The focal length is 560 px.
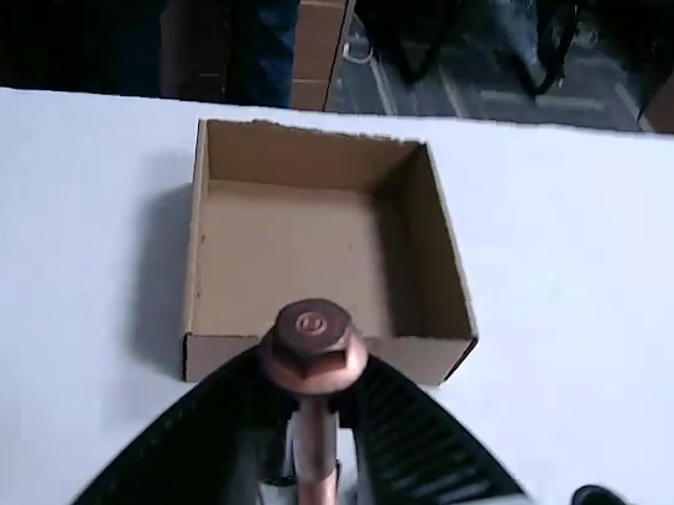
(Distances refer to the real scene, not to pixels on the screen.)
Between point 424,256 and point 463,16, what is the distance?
203.1 cm

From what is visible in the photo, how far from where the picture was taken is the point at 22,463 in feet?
0.848

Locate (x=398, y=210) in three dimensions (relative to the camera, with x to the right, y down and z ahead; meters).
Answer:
(0.045, -0.031, 0.406)

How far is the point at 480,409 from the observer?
12.96 inches

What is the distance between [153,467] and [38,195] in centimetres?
31.7

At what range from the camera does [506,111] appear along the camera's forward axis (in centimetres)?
184.1

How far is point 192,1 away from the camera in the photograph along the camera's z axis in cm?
103.6

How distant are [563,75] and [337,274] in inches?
78.06

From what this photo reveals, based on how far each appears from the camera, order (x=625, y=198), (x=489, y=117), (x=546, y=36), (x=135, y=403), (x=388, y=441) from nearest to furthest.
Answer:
(x=388, y=441) < (x=135, y=403) < (x=625, y=198) < (x=489, y=117) < (x=546, y=36)

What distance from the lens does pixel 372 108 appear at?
1680 millimetres

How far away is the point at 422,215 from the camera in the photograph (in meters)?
0.371

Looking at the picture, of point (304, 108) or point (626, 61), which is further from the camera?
point (626, 61)

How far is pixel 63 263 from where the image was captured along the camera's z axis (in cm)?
32.8

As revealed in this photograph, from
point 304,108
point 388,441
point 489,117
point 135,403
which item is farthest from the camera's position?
point 489,117

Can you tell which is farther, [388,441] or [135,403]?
[135,403]

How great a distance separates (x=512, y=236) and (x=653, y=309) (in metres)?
0.113

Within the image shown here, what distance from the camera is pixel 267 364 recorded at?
0.386ft

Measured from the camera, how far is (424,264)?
0.357 meters

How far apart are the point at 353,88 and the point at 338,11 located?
564 mm

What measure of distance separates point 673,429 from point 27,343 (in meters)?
0.383

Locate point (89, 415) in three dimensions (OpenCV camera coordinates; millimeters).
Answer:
(-123, 81, 279)

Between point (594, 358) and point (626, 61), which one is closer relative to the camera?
point (594, 358)

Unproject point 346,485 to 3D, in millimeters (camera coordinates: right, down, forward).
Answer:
(5, 120, 285)
